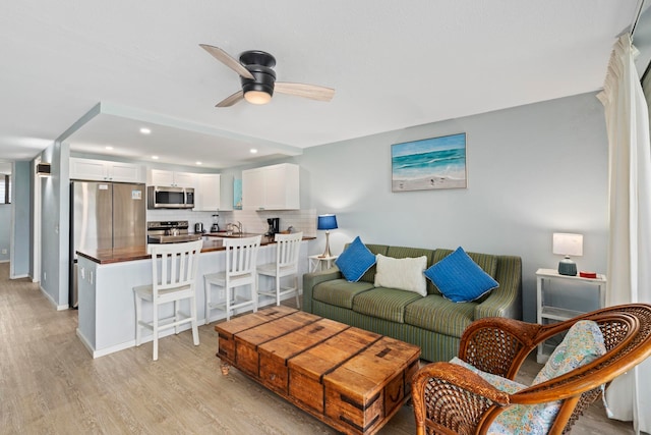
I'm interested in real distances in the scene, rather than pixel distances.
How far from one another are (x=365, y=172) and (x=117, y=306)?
3335 mm

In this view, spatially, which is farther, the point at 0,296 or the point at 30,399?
the point at 0,296

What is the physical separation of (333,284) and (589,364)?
102 inches

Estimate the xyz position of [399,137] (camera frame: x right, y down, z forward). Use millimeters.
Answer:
(972, -1059, 3971)

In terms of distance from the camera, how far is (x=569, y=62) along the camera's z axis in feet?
7.36

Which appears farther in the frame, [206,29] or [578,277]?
[578,277]

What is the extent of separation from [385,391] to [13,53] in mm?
3180

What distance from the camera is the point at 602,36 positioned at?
1.90m

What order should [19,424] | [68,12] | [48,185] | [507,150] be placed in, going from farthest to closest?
[48,185]
[507,150]
[19,424]
[68,12]

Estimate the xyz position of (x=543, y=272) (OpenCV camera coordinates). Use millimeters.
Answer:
(1950, 491, 2691)

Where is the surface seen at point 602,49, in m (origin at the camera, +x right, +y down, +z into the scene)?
(1.89, -1.15, 2.06)

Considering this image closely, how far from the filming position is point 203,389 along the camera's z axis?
2.29 m

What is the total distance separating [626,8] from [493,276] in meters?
2.19

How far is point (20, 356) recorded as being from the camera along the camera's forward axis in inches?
111

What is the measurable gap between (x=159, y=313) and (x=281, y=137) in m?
2.72

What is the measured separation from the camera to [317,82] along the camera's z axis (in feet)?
8.13

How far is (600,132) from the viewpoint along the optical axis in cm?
272

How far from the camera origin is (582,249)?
8.69 ft

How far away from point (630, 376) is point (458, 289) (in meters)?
1.22

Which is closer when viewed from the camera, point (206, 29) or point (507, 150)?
point (206, 29)

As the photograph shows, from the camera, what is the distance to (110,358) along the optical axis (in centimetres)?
279

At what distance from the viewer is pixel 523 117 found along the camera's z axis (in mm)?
3088

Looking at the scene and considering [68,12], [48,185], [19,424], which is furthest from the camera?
[48,185]
